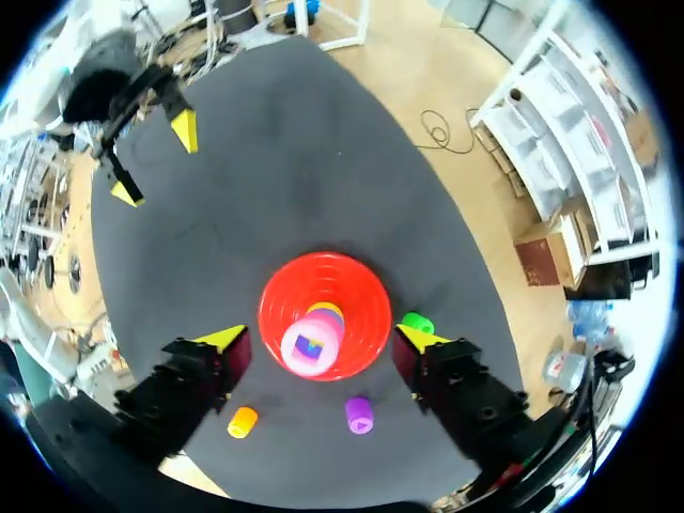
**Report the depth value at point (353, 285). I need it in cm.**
27.0 centimetres

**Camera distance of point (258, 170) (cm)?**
30.9 centimetres

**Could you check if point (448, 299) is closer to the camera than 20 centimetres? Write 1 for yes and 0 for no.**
0

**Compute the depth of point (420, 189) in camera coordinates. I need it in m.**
0.299 metres

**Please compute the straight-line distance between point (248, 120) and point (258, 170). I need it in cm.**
10.7 centimetres

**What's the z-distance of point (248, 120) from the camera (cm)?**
31.9 centimetres

